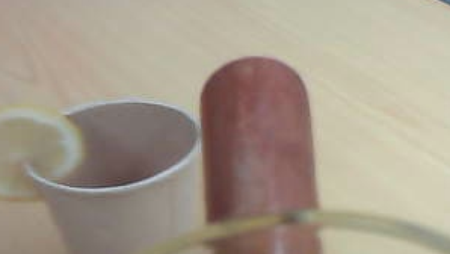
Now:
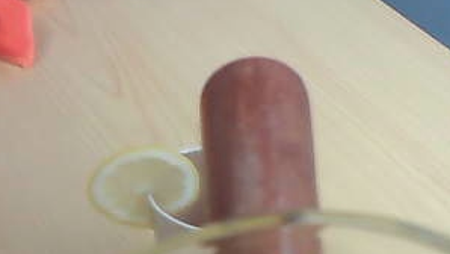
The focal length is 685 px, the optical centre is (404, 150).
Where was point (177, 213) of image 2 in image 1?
[63, 179]
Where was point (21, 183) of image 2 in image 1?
out of view
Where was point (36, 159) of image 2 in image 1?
out of view
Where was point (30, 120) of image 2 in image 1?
out of view
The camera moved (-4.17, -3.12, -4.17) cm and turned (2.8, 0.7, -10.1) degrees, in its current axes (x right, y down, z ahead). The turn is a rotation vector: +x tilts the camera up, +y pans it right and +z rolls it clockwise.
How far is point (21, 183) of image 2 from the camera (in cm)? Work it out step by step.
Match in image 1: out of view, so can't triangulate
Estimated depth ≈ 46.0 cm
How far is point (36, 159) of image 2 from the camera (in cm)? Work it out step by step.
Match in image 1: out of view, so can't triangulate
Estimated depth ≈ 48.2 cm
